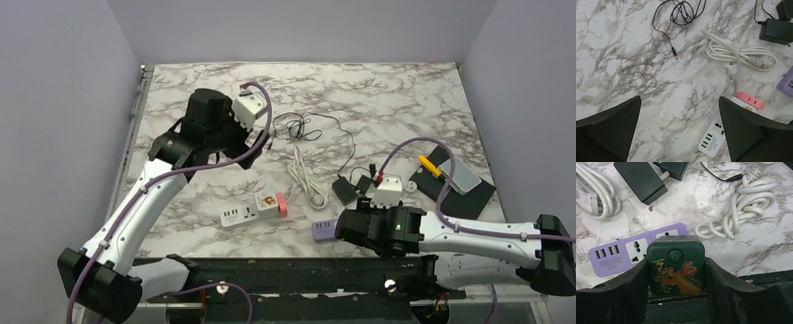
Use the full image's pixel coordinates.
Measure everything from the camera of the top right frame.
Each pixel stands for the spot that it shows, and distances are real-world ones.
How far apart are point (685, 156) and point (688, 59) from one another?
0.893 ft

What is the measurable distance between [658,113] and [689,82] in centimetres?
12.7

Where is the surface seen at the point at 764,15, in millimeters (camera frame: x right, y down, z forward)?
(211, -181, 353)

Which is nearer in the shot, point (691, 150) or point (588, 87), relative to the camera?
point (691, 150)

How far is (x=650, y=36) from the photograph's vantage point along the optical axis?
1.286ft

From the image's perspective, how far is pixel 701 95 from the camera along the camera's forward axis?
367 mm

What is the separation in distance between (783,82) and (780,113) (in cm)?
8.3

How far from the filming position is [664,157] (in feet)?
1.227

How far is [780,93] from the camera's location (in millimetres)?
341

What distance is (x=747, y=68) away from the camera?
35.4 centimetres

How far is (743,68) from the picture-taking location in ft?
1.165

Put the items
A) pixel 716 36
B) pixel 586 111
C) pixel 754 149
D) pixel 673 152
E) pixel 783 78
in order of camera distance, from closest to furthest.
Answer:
pixel 754 149, pixel 716 36, pixel 783 78, pixel 673 152, pixel 586 111

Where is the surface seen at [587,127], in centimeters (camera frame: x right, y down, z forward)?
(-5.1, 2.3, 6.8)

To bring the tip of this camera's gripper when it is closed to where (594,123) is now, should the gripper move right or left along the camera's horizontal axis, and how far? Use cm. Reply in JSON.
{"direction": "left", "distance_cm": 4.4}

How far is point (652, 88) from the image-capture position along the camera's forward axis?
1.264ft

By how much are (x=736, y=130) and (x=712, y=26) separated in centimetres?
33.5

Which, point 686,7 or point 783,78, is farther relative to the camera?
point 686,7

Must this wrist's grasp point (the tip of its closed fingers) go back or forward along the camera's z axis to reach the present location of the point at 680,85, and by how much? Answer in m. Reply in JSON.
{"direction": "forward", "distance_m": 0.226}

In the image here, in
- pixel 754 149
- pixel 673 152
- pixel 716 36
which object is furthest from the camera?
pixel 673 152

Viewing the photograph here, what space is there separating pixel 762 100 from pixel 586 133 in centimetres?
37.6

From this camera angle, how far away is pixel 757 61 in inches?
12.43

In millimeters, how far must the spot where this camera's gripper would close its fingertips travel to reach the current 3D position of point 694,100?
224

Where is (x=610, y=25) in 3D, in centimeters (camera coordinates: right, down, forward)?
(-23.6, -17.8, 41.1)

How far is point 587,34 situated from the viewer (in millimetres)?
420

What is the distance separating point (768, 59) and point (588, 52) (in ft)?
1.702

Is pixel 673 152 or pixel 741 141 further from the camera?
pixel 673 152

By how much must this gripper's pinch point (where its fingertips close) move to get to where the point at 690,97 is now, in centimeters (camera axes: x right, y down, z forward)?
(2.1, 2.3, 22.1)
